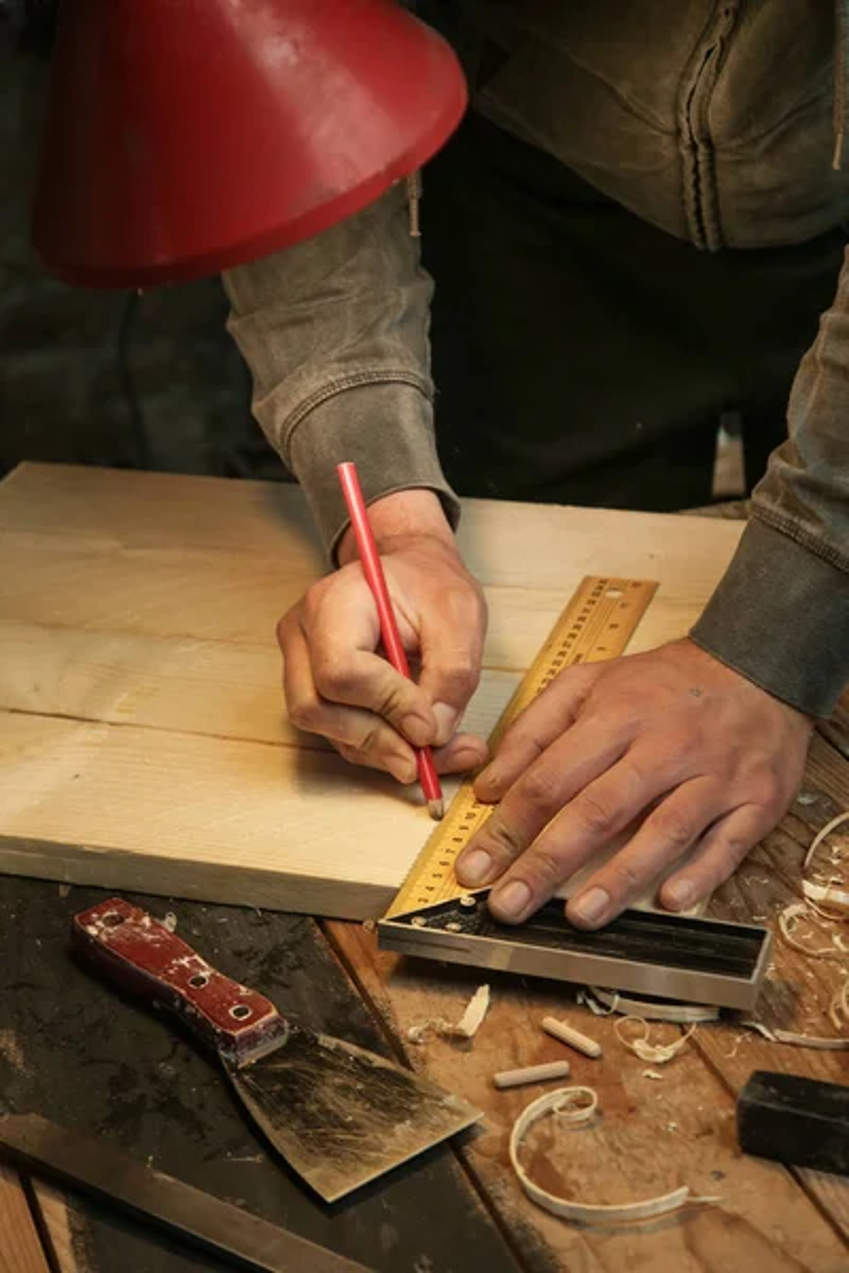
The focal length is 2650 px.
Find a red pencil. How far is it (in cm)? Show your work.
Position in the image: (387, 618)
Endpoints: (344, 465), (438, 817)
Span in the image = √((438 - 344)² + (817 - 465)²) = 364 px
Actual span ≈ 18.4 cm
Depth = focal length × actual span / span in the image = 2650 × 18.4 / 364 = 134.0 cm
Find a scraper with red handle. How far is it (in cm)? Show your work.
Position in the image: (276, 1059)
Endpoints: (77, 915), (412, 1157)
Span in the image = √((412 - 77)² + (1157 - 915)²) = 413 px
Actual span ≈ 18.1 cm
Depth = focal length × actual span / span in the image = 2650 × 18.1 / 413 = 116.1 cm
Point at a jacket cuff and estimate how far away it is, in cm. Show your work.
Position in the image: (370, 448)
Endpoints: (296, 476), (431, 429)
Span in the image = √((431 - 296)² + (476 - 429)²) = 143 px
Actual span ≈ 8.2 cm
Depth = focal length × actual span / span in the image = 2650 × 8.2 / 143 = 152.0 cm
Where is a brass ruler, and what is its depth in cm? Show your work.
Position in the image: (565, 648)
Endpoints: (391, 915), (625, 580)
Span in the image = √((625 - 391)² + (915 - 580)²) = 409 px
Actual span ≈ 22.5 cm
Depth = focal length × actual span / span in the image = 2650 × 22.5 / 409 = 145.8 cm
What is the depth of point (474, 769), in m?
1.350
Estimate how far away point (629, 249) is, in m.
1.791
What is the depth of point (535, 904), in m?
1.225
